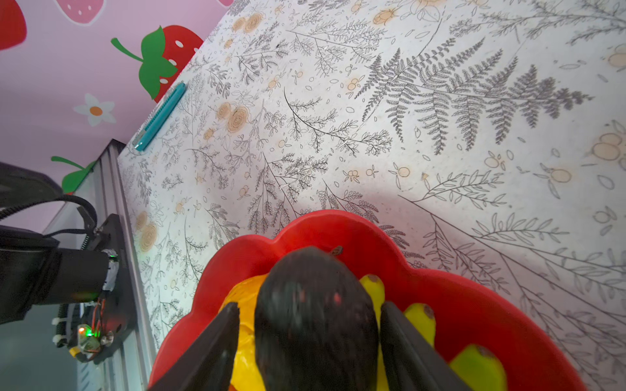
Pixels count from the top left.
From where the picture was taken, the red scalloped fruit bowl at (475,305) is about 9.7 centimeters away.
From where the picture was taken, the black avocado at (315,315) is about 8.0 centimeters away.
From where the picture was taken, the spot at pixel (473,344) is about 10.2 centimeters away.
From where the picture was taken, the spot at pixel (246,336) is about 11.9 centimeters away.
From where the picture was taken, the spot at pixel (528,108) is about 15.1 centimeters away.
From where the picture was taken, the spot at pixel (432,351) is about 6.6 centimeters away.
